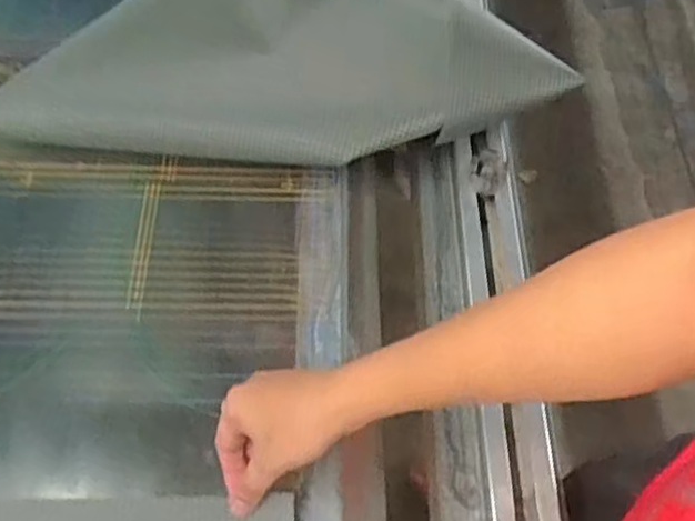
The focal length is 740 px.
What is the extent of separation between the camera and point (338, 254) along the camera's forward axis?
26.28 inches

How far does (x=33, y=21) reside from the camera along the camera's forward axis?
77.9cm

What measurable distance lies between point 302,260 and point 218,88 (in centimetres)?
18.2

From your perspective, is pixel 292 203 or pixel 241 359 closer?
pixel 241 359

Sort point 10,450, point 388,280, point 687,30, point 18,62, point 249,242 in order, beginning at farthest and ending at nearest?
point 687,30, point 388,280, point 18,62, point 249,242, point 10,450

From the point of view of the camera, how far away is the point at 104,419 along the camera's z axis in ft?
1.91

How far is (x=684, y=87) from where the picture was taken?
1738 mm

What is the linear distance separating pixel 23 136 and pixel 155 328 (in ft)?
0.75

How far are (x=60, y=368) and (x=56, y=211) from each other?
14.9 cm

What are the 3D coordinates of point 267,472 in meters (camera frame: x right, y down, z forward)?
(-0.055, 0.144, 0.507)

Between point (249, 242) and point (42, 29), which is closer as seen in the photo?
point (249, 242)

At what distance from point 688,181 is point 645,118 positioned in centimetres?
20.2

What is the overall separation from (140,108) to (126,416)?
0.27 metres

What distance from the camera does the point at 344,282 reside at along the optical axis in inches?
25.77

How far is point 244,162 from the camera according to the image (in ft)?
2.27

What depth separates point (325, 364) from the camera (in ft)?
2.02

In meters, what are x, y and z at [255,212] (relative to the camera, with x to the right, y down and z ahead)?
(-0.084, -0.044, 0.682)

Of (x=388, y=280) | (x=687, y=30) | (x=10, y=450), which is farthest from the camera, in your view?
(x=687, y=30)

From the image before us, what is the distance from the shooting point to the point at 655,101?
1.72 metres

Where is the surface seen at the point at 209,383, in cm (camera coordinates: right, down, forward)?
(-11.1, 9.9, 60.3)

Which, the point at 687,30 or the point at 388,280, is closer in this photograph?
the point at 388,280

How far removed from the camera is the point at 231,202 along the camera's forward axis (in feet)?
2.25

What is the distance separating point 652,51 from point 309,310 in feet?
5.04
